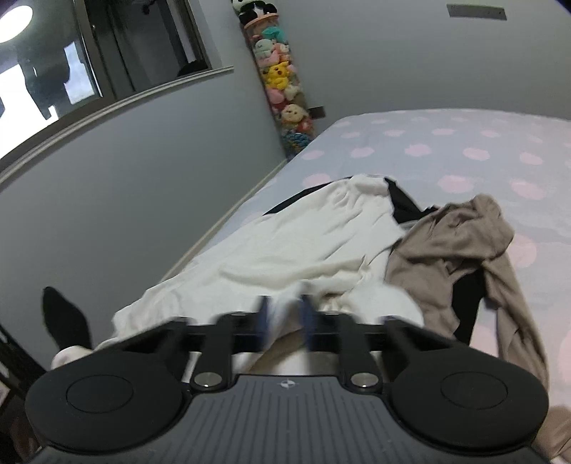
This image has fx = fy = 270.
[INFO] pixel <416, 283>-pixel <363, 99> closer to camera: Pixel <416, 283>
[INFO] pixel <509, 283> camera distance: 22 cm
[INFO] pixel <92, 229> z distance from camera: 91 cm
